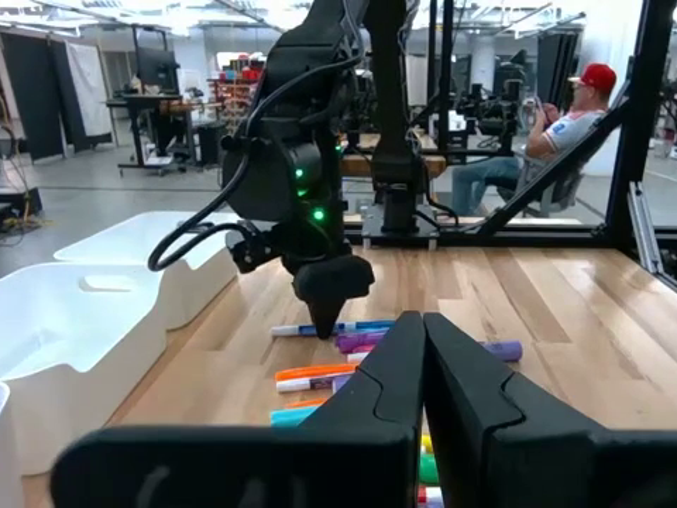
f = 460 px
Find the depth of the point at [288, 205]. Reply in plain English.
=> 0.35 m or so.
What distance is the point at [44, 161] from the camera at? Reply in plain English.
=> About 4.78 m from the camera.
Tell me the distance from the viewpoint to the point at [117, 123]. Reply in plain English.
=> It's about 5.09 m away.
